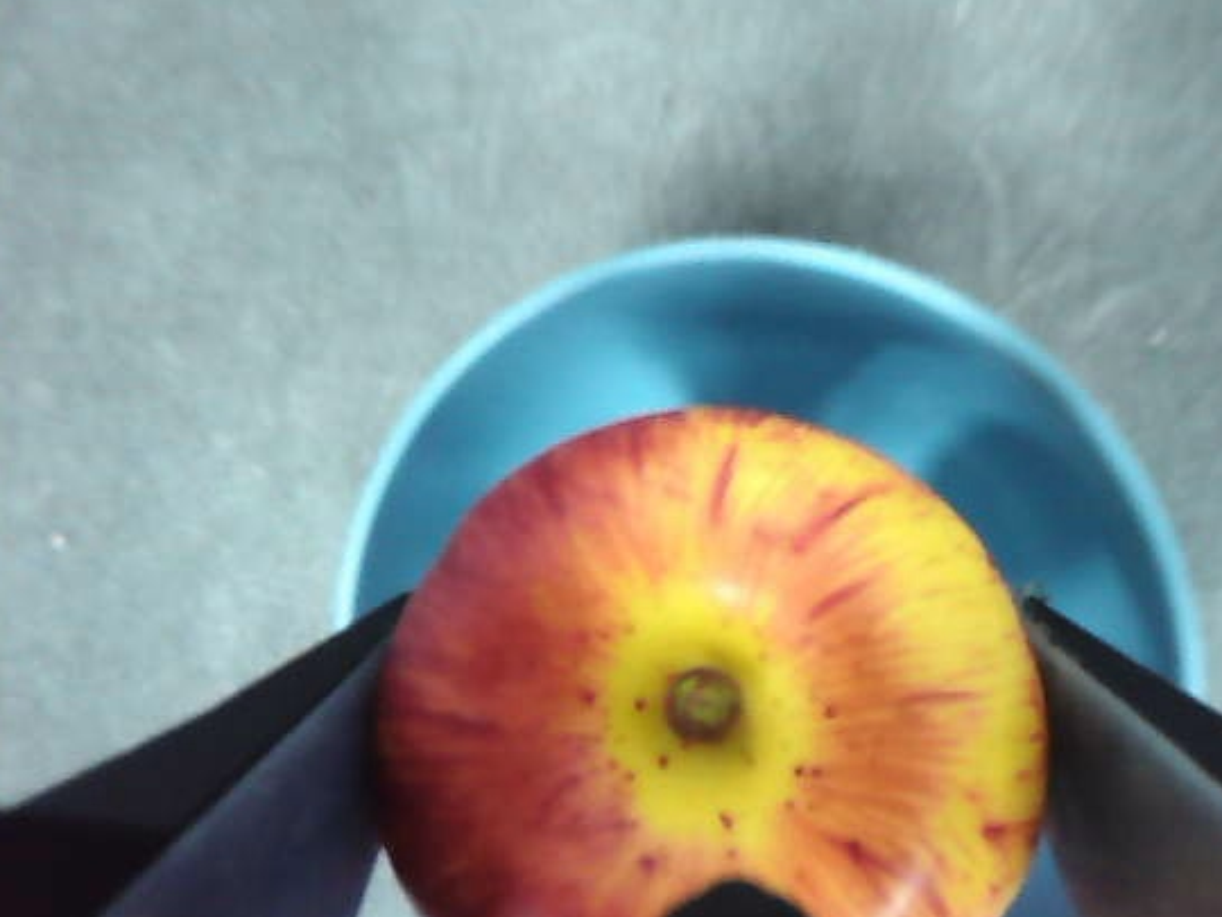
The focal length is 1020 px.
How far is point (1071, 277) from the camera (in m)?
0.183
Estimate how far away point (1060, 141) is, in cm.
18.2
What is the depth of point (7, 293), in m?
0.229
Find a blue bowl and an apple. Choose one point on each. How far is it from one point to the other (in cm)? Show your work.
Blue bowl: at (831, 336), depth ≈ 16.2 cm
Apple: at (711, 650), depth ≈ 9.2 cm
Difference across the image ≈ 3.9 cm
Depth difference = 16.2 − 9.2 = 7.0 cm
Straight-line distance = √(difference across the image² + depth difference²) = √(3.9² + 7.0²) = 8.0 cm
